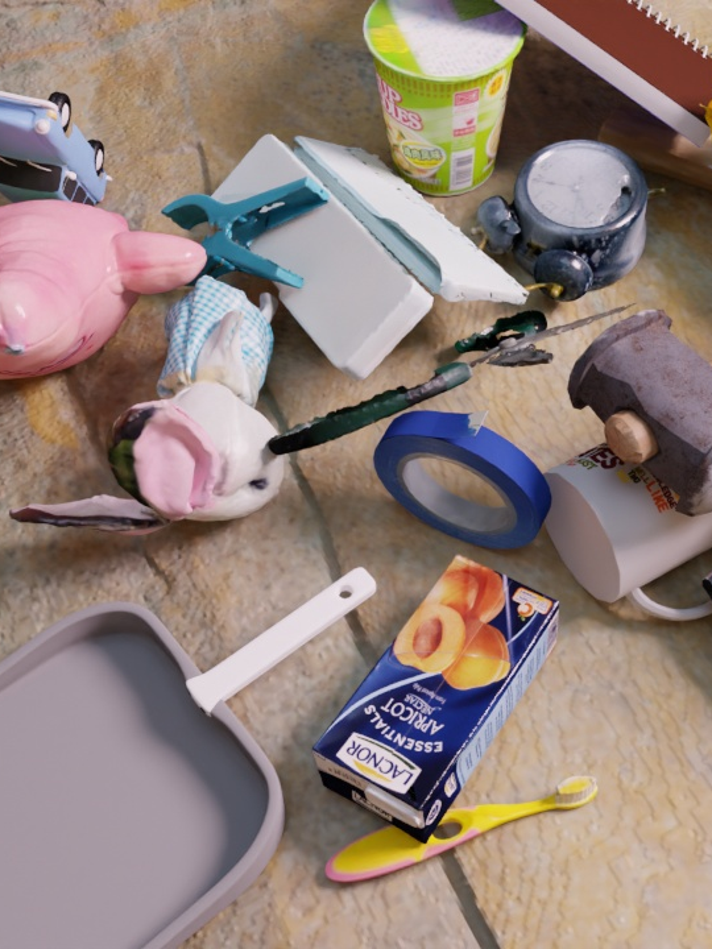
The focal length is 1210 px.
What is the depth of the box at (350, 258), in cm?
73.0
